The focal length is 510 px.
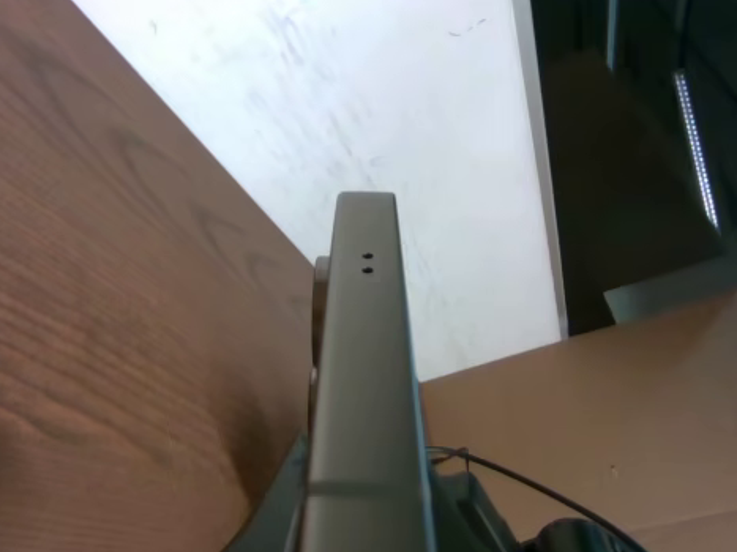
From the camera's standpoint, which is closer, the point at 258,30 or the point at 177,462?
the point at 177,462

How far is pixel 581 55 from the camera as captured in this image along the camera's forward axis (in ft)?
1.927

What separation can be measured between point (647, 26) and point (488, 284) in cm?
48.2

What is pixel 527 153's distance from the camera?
26.72 inches

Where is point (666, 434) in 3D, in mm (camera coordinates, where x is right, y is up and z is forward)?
(582, -310, 989)

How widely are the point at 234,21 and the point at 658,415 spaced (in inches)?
40.09

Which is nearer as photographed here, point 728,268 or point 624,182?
point 624,182

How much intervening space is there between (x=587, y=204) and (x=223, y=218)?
564 mm

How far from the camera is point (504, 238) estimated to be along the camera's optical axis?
82.8 cm

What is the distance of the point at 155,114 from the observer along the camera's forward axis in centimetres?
51.2

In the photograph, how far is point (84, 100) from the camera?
1.348 feet

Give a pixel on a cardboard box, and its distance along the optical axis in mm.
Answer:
[621,409], 1039 mm

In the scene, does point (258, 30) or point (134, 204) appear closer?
point (134, 204)

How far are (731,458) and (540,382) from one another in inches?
14.39

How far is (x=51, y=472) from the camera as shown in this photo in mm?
281

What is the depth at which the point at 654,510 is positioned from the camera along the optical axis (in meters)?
0.945

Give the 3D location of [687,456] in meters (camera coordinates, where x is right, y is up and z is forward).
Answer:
(0.605, -0.343, 0.960)

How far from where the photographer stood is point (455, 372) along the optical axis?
4.021 feet
